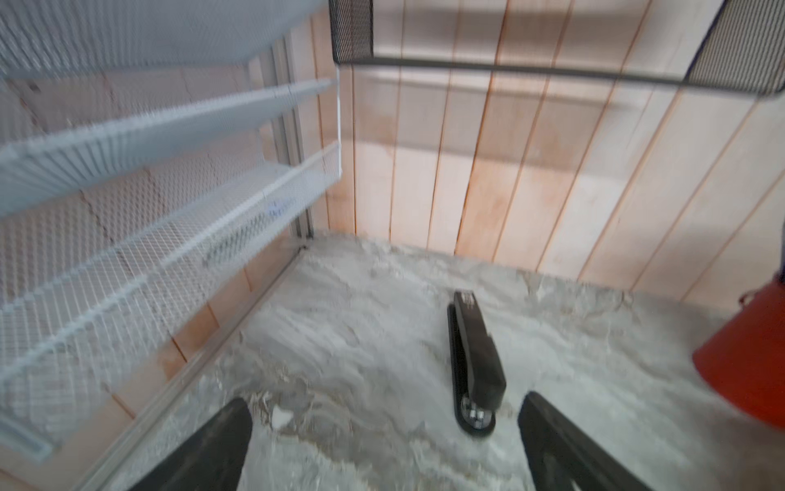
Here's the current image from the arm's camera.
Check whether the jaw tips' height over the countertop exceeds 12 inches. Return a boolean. False
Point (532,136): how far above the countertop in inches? 7.1
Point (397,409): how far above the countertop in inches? 0.0
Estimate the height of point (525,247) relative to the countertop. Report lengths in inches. 0.9
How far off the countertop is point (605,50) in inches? 10.7
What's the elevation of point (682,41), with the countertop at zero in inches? 11.1
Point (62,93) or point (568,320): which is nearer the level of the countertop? point (568,320)
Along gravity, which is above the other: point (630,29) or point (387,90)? point (630,29)
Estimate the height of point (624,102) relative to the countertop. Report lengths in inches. 8.8
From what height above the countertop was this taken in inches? 10.9
